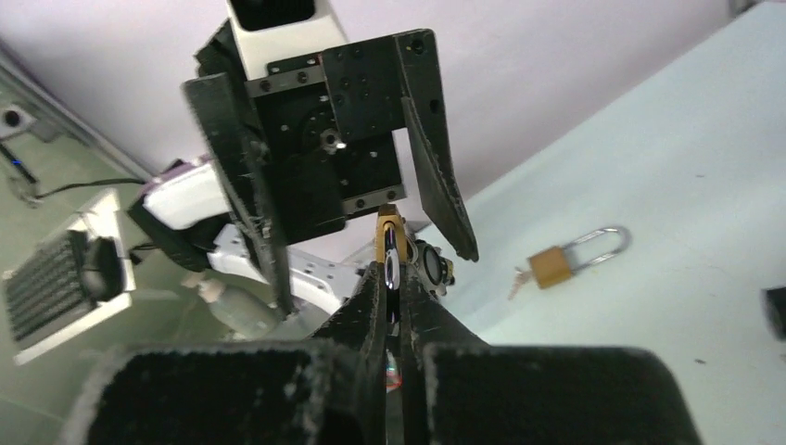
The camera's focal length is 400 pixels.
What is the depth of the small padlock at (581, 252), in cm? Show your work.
Actual size: about 13.2 cm
Endpoints: (533, 275), (628, 232)
Size in pixels = sqrt((628 - 533)^2 + (275 - 232)^2) = 104 px
Distance from the camera = focal length * actual size / size in pixels = 400 * 13.2 / 104 = 50.8 cm
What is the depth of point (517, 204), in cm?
67.8
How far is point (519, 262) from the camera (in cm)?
59.1
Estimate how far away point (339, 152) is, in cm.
23.7
